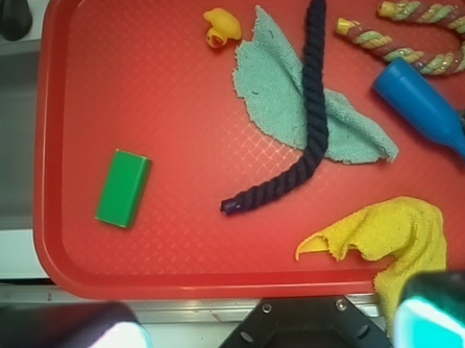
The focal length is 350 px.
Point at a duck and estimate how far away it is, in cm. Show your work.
Position in the image: (222, 26)
Edge pixels: (215, 9), (227, 43)
Apparent span = sqrt((227 - 215)**2 + (43 - 9)**2) = 36 px
True span ~ 3.3 cm
Distance from the camera = focal length * true span / apparent span = 350 * 3.3 / 36 = 32.1 cm
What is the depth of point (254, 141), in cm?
32.0
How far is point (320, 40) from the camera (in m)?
0.31
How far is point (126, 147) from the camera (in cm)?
31.8
